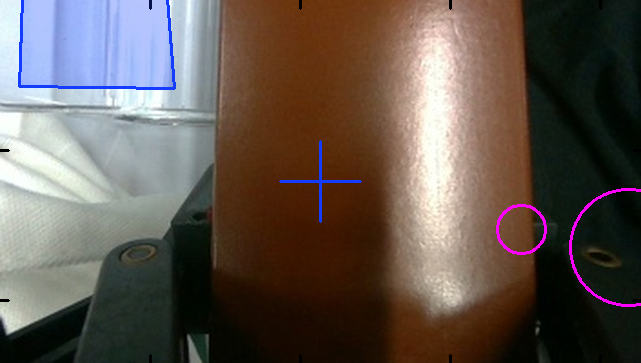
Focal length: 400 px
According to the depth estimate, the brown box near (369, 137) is 69 millimetres from the camera.
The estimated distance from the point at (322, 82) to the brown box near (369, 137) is 13 millimetres.
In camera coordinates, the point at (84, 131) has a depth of 199 millimetres.
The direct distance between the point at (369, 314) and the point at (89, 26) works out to 204 millimetres.
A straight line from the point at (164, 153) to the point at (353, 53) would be 160 millimetres long.
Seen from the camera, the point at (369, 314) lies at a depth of 68 millimetres.
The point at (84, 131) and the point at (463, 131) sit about 198 millimetres from each other.
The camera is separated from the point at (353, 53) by 69 millimetres.
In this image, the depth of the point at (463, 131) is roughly 69 millimetres.
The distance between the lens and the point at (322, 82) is 69 millimetres.
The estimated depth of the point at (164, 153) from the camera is 202 millimetres.
